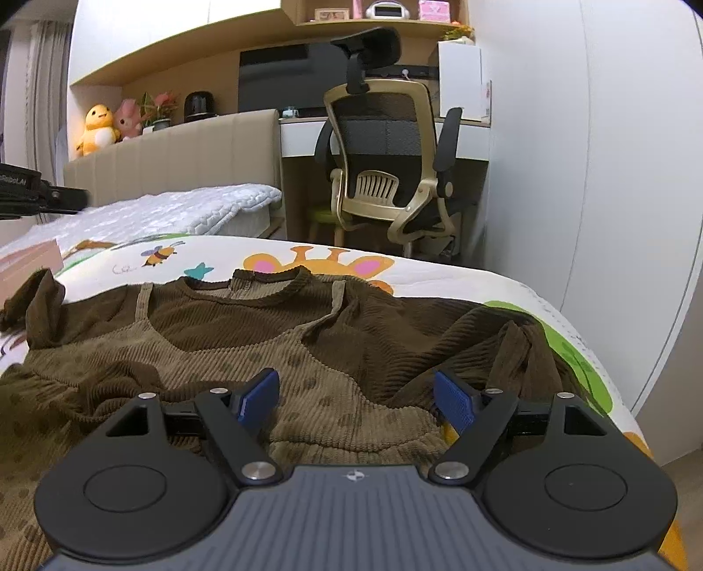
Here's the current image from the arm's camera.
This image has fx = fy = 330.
Query: Compute the depth of the spot at [355, 149] in camera coordinates.
Result: 1236 millimetres
Query: Point to a brown knit garment.
Result: [273, 333]
Query: what depth is the spot at [340, 155] at
Result: 1239 millimetres
Query: Find a cartoon-print blanket. Give the pixel, then the depth in mm.
Result: [439, 281], 338 millimetres
